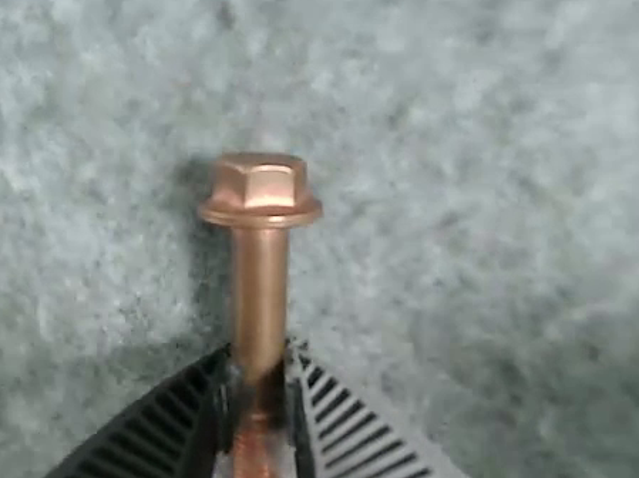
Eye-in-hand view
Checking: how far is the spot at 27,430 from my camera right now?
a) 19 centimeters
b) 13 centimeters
b) 13 centimeters
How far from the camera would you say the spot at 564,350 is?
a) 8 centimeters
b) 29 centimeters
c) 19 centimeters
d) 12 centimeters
d) 12 centimeters
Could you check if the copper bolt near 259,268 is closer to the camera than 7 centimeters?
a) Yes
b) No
b) No
